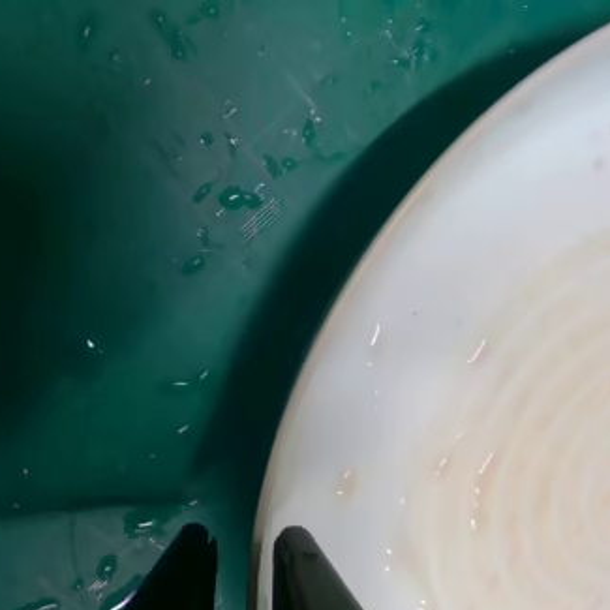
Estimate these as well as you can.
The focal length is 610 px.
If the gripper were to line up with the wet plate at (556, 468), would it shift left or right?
Right
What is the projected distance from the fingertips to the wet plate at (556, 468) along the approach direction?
3.0 cm
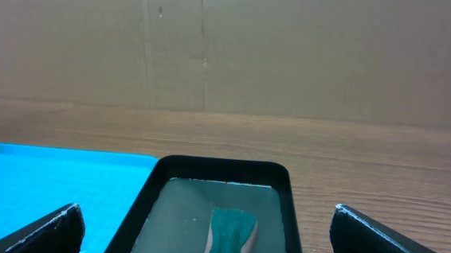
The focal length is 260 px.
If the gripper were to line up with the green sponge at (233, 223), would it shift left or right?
Right
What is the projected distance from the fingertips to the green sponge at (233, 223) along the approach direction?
14.4 cm
